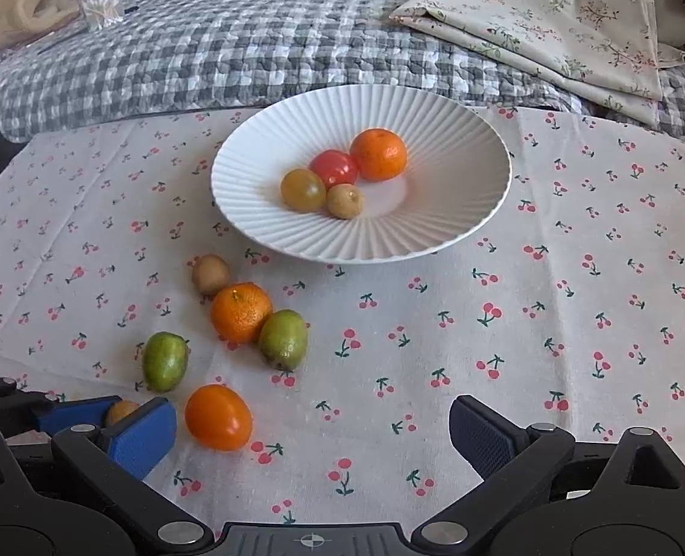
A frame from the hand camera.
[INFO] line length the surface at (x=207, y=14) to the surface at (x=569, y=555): 25 inches
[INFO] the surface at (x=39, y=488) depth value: 3 inches
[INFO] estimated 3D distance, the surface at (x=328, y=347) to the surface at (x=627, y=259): 9 inches
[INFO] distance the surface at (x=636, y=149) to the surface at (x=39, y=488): 18 inches
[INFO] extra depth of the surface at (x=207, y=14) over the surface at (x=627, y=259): 9 inches
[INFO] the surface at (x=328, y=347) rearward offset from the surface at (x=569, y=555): 8 inches
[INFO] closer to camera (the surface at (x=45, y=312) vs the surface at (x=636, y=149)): The surface at (x=45, y=312)
